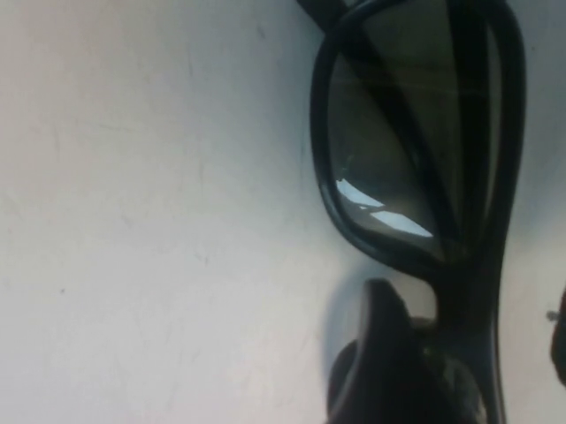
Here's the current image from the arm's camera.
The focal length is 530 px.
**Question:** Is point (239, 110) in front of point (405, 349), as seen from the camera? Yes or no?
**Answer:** No.

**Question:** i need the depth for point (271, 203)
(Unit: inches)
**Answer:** 5.2

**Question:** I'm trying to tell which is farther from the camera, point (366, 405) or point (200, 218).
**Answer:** point (200, 218)

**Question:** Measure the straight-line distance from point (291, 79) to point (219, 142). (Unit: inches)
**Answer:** 0.9

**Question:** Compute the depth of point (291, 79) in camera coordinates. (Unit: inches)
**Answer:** 4.9

